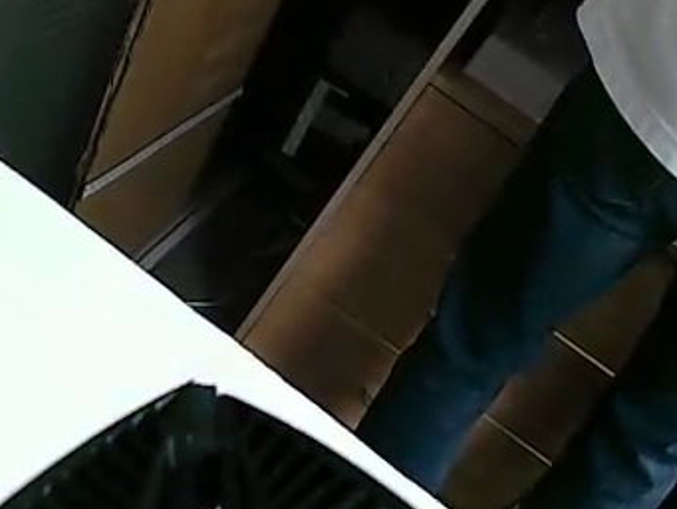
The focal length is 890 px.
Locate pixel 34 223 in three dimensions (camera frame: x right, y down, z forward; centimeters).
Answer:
(-16.8, -1.7, 48.6)

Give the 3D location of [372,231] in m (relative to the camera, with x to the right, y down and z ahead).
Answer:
(0.049, -0.034, 1.328)

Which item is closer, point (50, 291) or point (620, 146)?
point (50, 291)

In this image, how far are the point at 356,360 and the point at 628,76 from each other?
28.36 inches

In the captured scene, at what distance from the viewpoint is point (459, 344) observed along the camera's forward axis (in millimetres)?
1144

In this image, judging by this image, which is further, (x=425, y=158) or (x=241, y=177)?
(x=241, y=177)

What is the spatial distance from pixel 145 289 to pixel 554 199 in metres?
0.606

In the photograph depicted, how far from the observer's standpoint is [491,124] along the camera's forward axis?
3.932ft

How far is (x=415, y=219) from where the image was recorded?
130.2 cm

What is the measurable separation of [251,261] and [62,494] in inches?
64.19

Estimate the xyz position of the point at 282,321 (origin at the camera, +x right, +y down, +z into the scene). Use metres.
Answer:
(-0.091, 0.109, 1.460)

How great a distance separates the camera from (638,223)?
0.962 m

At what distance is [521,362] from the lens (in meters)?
1.140

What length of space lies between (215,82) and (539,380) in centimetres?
68.7

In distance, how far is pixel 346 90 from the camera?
5.805 feet

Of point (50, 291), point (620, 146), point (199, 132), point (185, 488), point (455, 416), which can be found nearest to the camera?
point (185, 488)

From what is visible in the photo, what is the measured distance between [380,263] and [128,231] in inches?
16.90

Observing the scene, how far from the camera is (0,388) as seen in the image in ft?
1.325

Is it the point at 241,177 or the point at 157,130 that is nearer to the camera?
the point at 157,130

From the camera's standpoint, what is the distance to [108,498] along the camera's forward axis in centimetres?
10.3

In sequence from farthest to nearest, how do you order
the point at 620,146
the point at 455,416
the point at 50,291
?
1. the point at 455,416
2. the point at 620,146
3. the point at 50,291

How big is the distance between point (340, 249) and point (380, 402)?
24.2cm

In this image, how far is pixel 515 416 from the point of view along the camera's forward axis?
4.629ft
